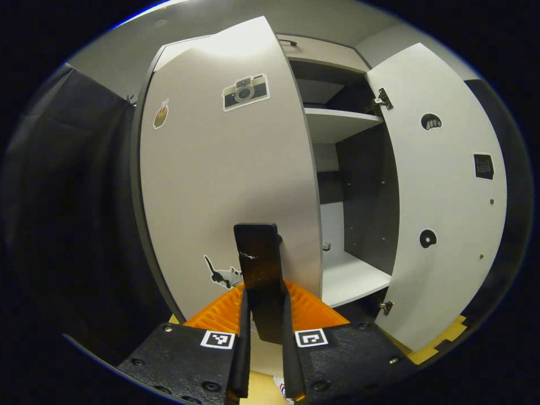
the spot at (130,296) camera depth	49.5 centimeters.
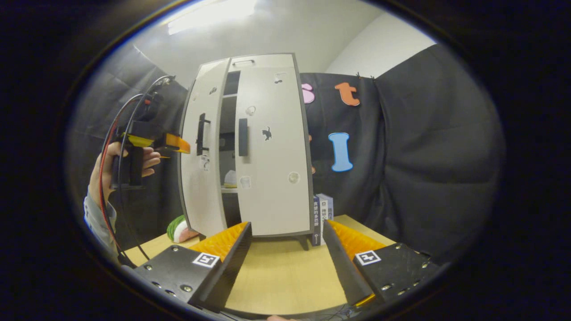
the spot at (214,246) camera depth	8.6 centimeters.
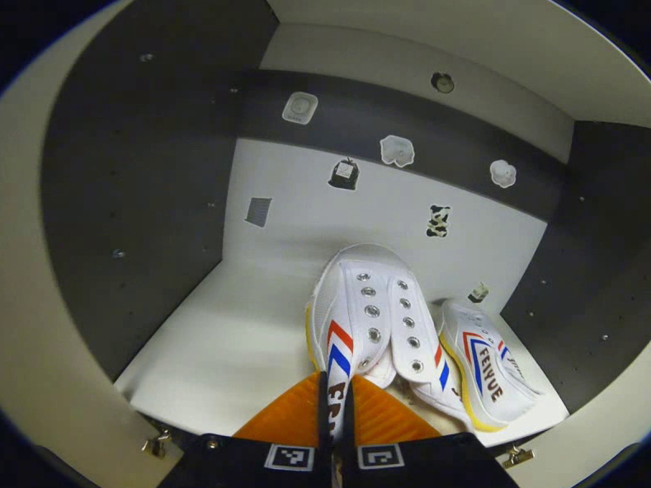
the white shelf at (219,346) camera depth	19.2 centimeters.
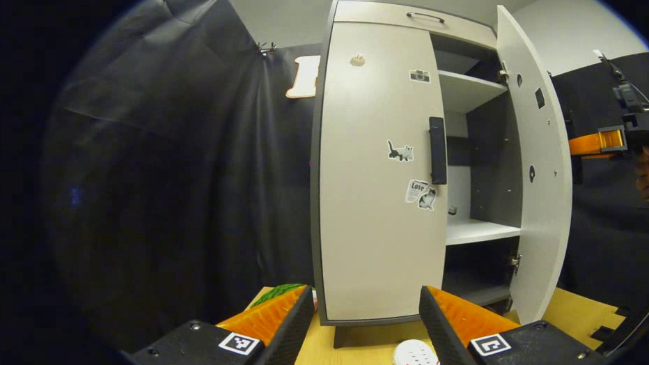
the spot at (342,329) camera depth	47.4 centimeters.
